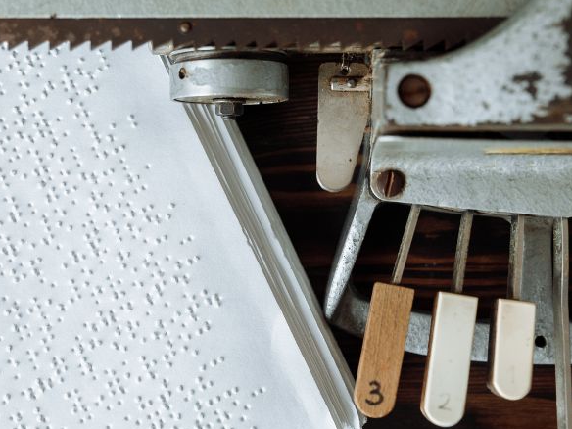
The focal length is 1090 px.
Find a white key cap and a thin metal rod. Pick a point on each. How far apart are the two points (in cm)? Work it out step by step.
White key cap: pixel (449, 358), depth ≈ 32.2 cm
Thin metal rod: pixel (563, 348), depth ≈ 33.3 cm
Difference across the image ≈ 3.6 cm
Depth difference = 33.3 − 32.2 = 1.1 cm
Distance = √(difference across the image² + depth difference²) = √(3.6² + 1.1²) = 3.8 cm
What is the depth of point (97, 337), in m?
0.377
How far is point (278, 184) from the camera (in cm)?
38.3
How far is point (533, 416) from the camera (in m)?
0.380
